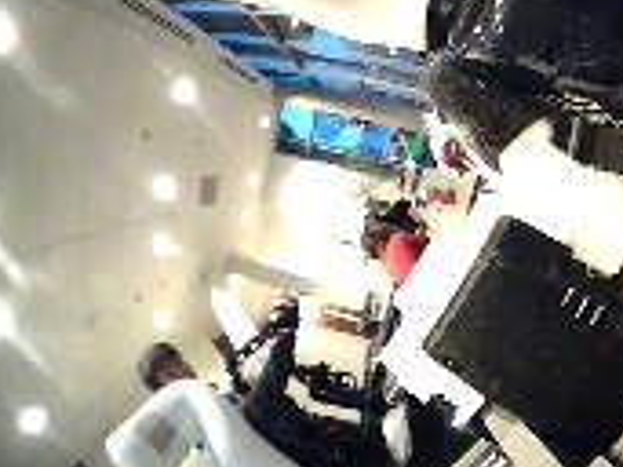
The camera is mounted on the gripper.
What's the distance from my viewpoint to the surface at x=187, y=125, in m? -> Depth: 4.13 metres.
Would the surface at x=147, y=107 be farther from the viewpoint than the surface at x=337, y=282? -> no
camera to the surface at x=439, y=198 distance pls
Measure in m. -> Approximately 1.40 metres.
Tell me the distance from the viewpoint to the surface at x=307, y=63. Measure in m. -> Maybe 4.74 metres.
